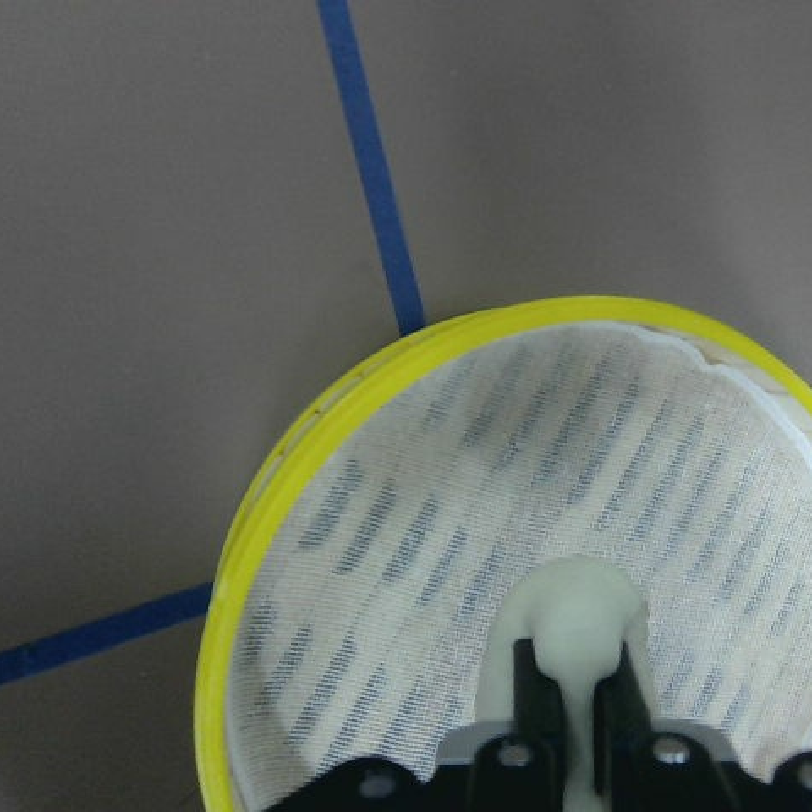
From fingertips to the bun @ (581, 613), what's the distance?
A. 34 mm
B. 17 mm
B
